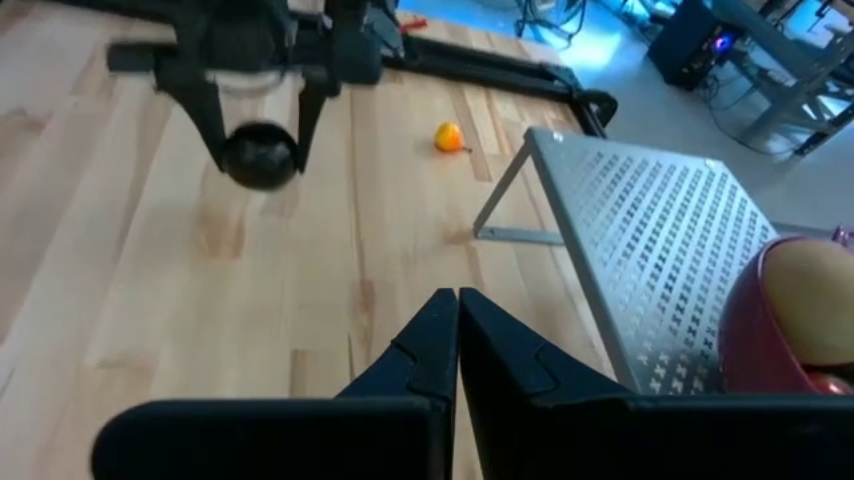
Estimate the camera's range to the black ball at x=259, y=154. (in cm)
33.5 cm
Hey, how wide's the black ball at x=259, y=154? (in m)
0.057 m
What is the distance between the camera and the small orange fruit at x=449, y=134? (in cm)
51.1 cm
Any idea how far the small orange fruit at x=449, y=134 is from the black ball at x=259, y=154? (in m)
0.242 m
